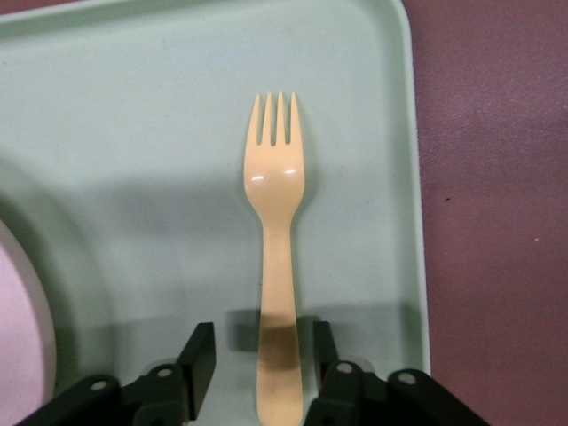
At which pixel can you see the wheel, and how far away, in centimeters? No wheel visible.
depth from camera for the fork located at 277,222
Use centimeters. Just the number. 14.8
